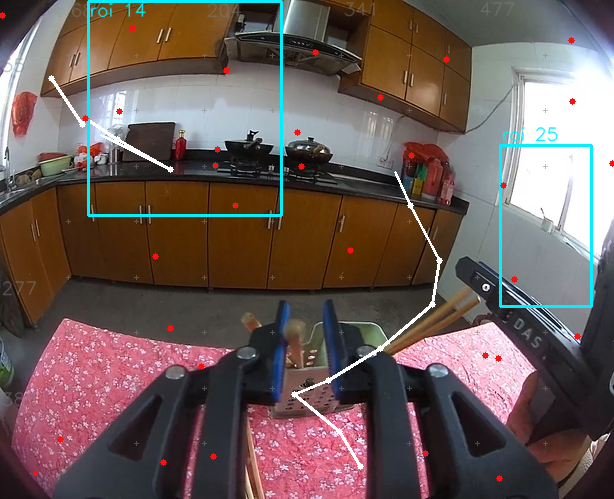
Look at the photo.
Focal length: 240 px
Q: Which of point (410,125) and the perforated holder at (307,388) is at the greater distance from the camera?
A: I'd go with point (410,125).
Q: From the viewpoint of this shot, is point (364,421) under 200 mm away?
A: no
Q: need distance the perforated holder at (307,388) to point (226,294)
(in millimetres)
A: About 1332 mm, straight-line.
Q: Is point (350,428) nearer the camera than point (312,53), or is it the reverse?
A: Point (350,428).
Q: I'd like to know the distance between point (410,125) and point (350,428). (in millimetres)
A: roughly 2246 mm
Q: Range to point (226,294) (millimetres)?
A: 1454 mm from the camera.
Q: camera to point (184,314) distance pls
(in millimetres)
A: Point (184,314) sits about 1197 mm away.
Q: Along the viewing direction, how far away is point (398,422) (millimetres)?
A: I'd say 43 mm.
